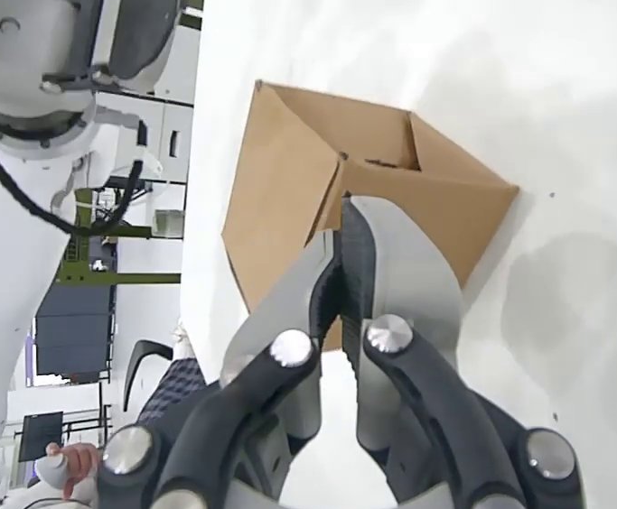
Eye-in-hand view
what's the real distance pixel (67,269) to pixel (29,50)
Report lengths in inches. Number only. 32.4
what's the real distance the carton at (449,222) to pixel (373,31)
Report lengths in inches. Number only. 5.7
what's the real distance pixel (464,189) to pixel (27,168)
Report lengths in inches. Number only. 11.3
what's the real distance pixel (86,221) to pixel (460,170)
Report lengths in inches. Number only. 36.2
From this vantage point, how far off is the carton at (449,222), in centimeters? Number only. 15.0
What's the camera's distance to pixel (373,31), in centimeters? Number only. 23.5
